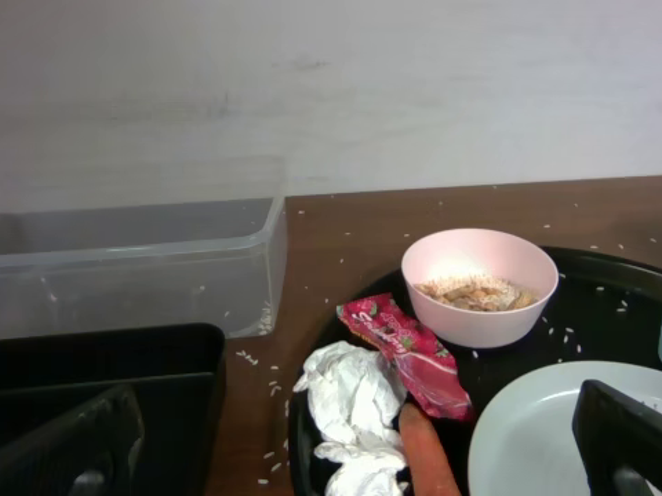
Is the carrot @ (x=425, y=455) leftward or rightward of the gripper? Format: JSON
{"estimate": "right"}
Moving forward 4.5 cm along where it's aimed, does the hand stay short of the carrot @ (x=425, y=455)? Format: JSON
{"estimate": true}
